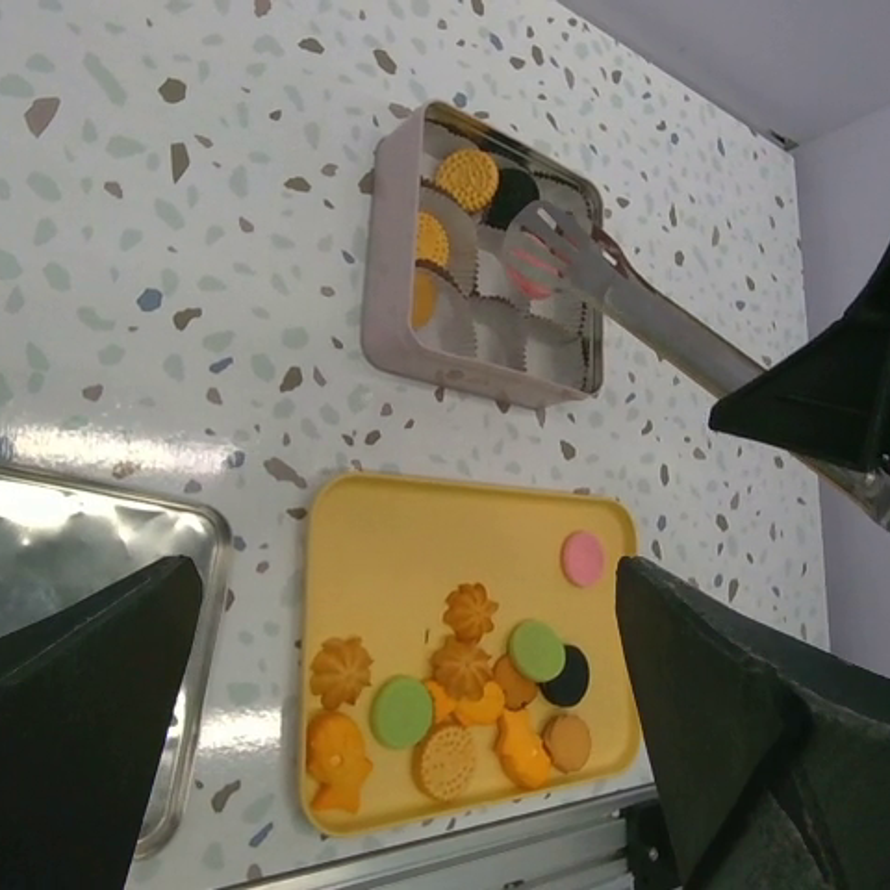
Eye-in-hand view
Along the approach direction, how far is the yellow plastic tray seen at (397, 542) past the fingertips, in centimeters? 19.9
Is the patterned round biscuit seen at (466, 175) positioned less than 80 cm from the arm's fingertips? yes
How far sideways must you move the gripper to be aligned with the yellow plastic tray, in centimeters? left 2.2
